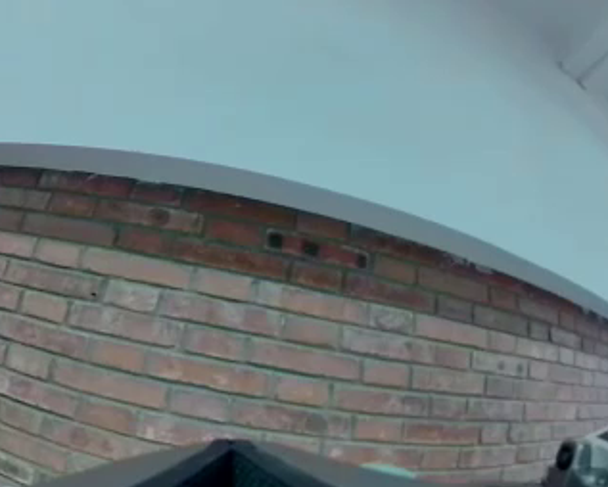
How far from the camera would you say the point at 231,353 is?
0.490 meters

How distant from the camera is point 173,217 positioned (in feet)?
1.809

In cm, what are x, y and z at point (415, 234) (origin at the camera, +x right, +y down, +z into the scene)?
(23.2, -2.2, 61.5)

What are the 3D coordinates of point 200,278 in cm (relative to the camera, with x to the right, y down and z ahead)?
(-19.6, 6.5, 52.4)

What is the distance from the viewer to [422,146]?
24.28 inches

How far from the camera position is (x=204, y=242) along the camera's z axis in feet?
1.809

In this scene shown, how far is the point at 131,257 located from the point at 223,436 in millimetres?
388

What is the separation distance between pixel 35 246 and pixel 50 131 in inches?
9.48

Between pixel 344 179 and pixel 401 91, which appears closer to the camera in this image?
pixel 344 179

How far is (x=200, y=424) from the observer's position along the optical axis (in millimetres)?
426

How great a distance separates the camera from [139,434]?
1.262ft

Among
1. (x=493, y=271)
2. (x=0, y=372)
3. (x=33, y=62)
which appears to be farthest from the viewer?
(x=493, y=271)

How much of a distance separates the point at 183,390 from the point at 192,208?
36.4cm

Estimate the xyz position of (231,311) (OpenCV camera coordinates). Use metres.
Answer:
(-0.135, 0.127, 0.519)

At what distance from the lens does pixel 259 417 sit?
0.464 meters

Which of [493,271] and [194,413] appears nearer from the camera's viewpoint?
[194,413]

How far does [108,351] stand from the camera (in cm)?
42.2

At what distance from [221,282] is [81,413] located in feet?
1.219

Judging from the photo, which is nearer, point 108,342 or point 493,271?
point 108,342

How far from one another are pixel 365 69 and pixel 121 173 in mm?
581

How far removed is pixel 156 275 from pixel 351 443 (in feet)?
1.685

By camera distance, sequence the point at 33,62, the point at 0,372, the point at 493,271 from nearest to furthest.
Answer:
1. the point at 0,372
2. the point at 33,62
3. the point at 493,271

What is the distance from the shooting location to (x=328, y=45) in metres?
0.661
